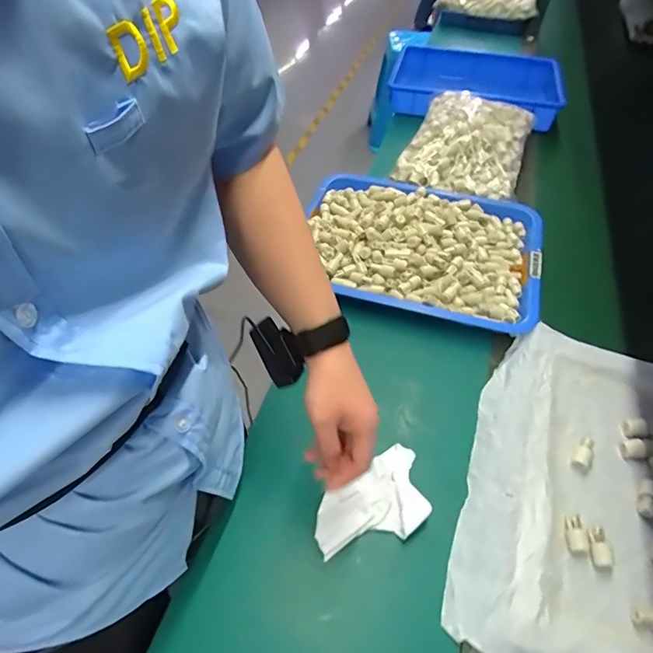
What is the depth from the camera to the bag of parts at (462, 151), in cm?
100.6
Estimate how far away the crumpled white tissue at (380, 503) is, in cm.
55.0
